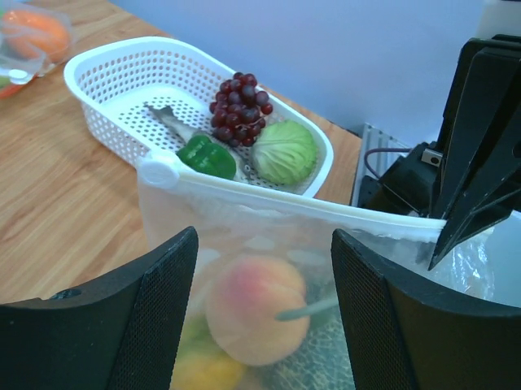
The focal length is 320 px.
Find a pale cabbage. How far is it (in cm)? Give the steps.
Position in the image: (283, 153)
Edges: (271, 182), (300, 124)
Apparent span = sqrt((300 - 271)^2 + (182 - 124)^2) = 65 px
Physical span: about 9.5 cm
Depth = focal length * physical span / apparent span = 320 * 9.5 / 65 = 46.8 cm
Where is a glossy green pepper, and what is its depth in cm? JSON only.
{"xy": [207, 156], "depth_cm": 36.4}
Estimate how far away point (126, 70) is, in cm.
48.4
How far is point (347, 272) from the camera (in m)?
0.131
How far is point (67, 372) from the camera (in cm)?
6.0
